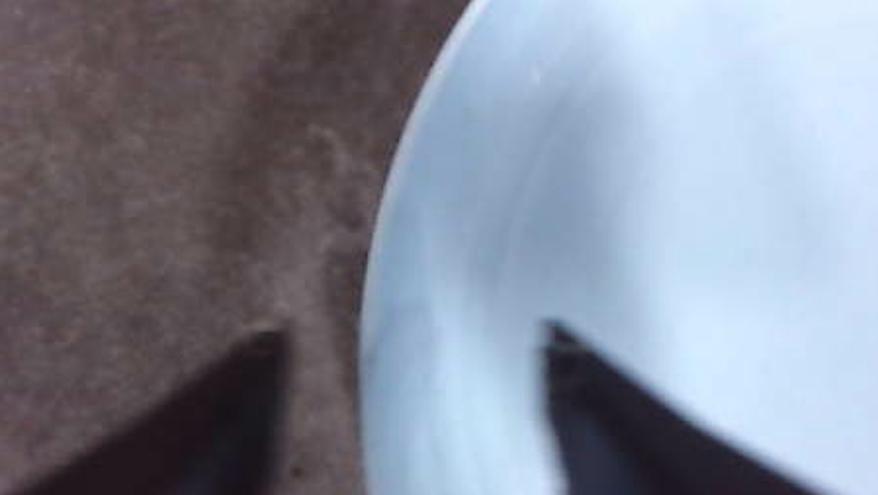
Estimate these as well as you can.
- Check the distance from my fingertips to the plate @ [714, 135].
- approx. 7.1 centimetres
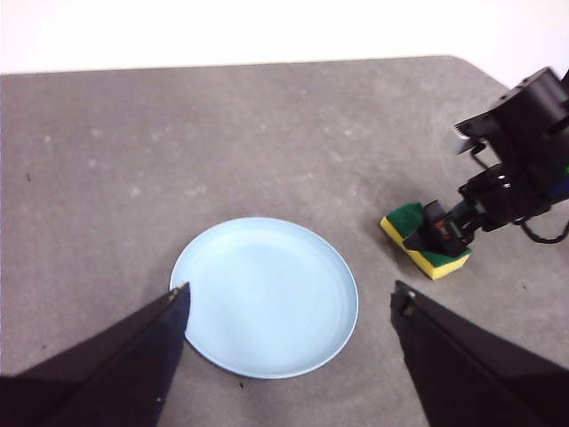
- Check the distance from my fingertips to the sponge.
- approx. 41.9 centimetres
